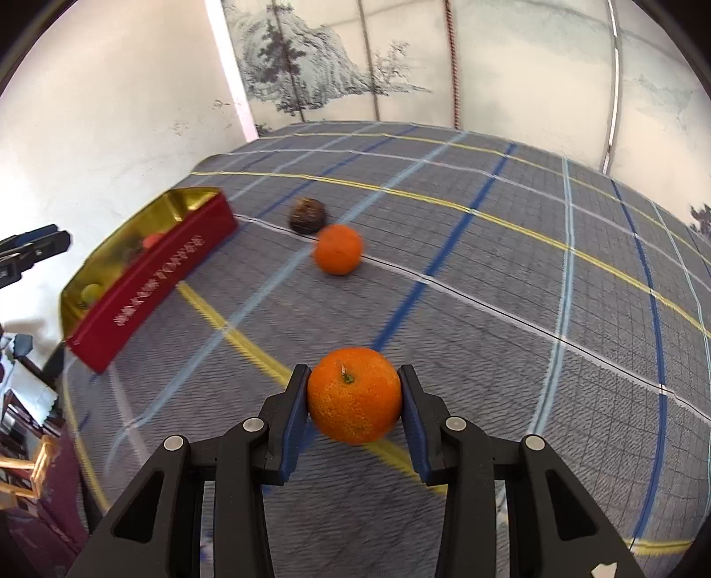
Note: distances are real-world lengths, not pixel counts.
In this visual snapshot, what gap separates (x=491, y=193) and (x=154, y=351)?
367mm

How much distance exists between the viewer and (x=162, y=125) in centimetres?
113.9

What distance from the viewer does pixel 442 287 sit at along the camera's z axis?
0.600ft

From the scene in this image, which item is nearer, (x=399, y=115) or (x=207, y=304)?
(x=207, y=304)

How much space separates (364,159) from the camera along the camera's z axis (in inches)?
14.89

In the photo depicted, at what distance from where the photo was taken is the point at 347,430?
0.092m

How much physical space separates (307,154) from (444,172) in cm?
25.4

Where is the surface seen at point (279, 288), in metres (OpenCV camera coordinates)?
(-0.059, -0.001, 0.206)

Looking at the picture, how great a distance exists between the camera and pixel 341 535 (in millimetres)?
86

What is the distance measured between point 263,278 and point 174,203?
0.874ft

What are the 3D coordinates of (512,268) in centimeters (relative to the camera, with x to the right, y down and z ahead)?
(12.1, -1.7, 18.6)

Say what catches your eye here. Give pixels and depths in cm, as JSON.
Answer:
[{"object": "orange mandarin", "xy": [355, 396], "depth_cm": 9.4}, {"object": "dark fruit", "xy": [307, 215], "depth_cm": 24.0}, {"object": "tray", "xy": [156, 276], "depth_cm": 21.1}]

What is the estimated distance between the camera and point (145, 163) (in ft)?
3.834

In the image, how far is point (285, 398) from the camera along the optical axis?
0.092 m

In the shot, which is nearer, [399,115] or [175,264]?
[175,264]

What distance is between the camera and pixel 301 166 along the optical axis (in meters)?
0.398

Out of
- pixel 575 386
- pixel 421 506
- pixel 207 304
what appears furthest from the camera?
pixel 207 304

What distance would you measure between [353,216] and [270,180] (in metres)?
0.194
